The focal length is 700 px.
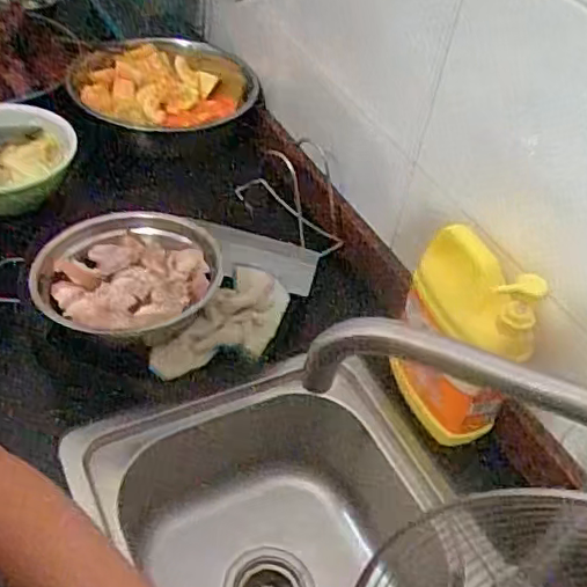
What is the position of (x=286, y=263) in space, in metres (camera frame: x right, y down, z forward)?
(-0.009, -0.040, 0.932)

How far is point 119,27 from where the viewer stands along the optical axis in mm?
1438

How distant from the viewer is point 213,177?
1.082m

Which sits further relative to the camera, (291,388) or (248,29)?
(248,29)

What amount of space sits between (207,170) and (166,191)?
0.082m

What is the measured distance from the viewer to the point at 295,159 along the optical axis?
104.0 cm

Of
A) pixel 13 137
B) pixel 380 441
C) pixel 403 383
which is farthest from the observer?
pixel 13 137

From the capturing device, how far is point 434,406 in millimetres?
778

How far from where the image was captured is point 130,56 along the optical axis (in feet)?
3.974

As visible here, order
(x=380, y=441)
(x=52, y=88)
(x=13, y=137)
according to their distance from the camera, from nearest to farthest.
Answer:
(x=380, y=441), (x=13, y=137), (x=52, y=88)

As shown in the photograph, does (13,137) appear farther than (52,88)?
No

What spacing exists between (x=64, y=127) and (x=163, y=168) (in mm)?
158

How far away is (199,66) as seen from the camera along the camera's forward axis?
123.7 centimetres

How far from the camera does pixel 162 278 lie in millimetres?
799

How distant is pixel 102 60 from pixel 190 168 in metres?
0.295

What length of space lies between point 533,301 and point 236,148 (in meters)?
0.567

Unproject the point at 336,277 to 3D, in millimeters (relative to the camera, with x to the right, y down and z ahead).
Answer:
(55, -21, 909)

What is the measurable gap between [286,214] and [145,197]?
24.7 centimetres

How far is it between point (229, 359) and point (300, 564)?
29.0 centimetres

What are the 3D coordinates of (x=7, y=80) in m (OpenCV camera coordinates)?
(-0.462, -0.344, 1.127)

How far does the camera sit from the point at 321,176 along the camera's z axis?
1070mm

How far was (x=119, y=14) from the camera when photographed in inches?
55.77

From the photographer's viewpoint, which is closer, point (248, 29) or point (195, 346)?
point (195, 346)
